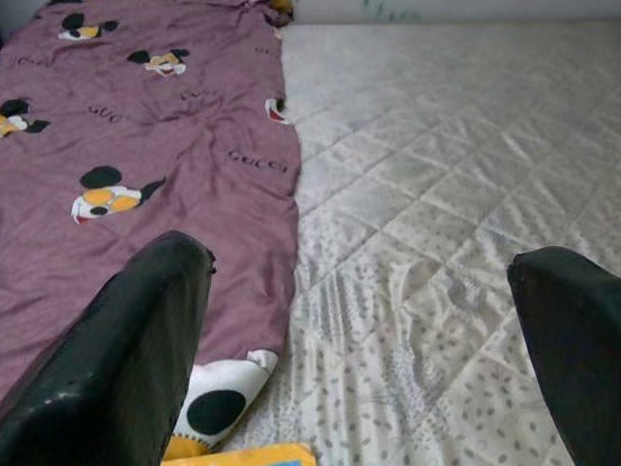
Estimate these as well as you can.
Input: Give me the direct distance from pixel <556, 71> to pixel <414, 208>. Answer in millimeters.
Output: About 653mm, straight-line.
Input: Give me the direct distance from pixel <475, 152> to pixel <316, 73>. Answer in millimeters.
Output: About 416mm, straight-line.
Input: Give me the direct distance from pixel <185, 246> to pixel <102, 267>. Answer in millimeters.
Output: About 500mm, straight-line.
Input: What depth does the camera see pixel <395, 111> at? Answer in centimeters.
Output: About 86.4cm.
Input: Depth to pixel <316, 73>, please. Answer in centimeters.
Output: 99.7cm, roughly.
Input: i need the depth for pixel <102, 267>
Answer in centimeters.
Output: It's about 53.8cm away.
